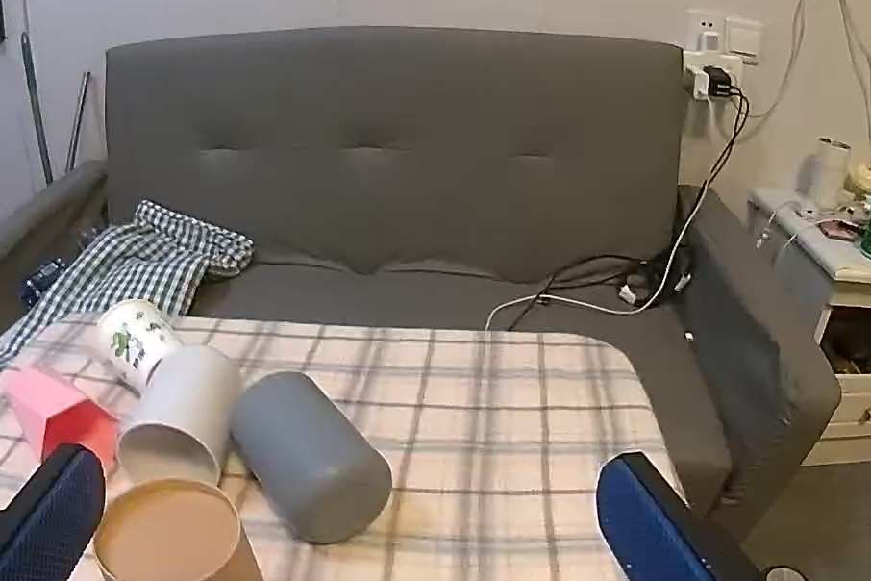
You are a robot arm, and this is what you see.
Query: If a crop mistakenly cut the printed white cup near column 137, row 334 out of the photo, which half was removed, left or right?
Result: left
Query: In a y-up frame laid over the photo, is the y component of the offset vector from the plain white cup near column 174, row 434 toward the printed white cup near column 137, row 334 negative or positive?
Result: positive
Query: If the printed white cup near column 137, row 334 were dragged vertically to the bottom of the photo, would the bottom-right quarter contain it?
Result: no
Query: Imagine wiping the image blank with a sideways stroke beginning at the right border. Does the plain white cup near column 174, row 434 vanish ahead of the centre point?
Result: no
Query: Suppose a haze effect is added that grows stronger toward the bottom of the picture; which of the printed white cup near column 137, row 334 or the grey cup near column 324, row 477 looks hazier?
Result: the grey cup
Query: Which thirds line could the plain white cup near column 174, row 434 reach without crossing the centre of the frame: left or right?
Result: left
